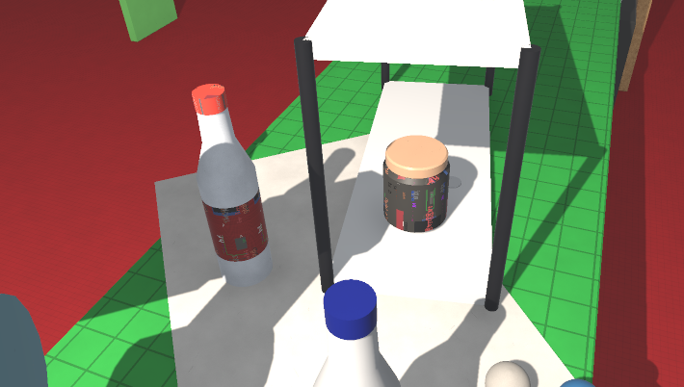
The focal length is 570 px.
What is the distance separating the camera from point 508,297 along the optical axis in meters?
0.61

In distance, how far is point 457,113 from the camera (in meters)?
0.89

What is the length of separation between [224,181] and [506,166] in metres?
0.27

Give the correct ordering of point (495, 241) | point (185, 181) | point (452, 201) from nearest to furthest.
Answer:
1. point (495, 241)
2. point (452, 201)
3. point (185, 181)

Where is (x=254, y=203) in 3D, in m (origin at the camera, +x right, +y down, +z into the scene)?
(-0.090, 0.010, 0.591)

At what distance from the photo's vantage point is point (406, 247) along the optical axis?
0.65m

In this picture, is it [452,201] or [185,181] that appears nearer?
[452,201]

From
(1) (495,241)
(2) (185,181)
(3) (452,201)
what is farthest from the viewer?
(2) (185,181)

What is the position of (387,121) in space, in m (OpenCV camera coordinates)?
(0.071, -0.112, 0.879)

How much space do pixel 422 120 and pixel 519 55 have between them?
1.476 ft

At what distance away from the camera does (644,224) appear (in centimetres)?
166.6

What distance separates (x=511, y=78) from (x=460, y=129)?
0.767 feet

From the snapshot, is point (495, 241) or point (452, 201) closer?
point (495, 241)

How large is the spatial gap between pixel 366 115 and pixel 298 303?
1.350ft

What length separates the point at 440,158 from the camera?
62.6cm

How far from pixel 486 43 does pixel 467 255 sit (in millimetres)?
281

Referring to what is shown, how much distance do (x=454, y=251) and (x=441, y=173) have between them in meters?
0.09

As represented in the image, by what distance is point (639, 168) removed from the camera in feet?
6.18

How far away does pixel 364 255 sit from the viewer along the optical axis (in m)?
0.65

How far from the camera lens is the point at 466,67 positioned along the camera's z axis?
105.4 centimetres

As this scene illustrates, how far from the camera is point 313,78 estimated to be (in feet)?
1.54

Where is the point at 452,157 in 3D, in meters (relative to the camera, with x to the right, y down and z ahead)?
(0.156, -0.051, 0.793)

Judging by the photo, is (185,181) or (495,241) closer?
(495,241)
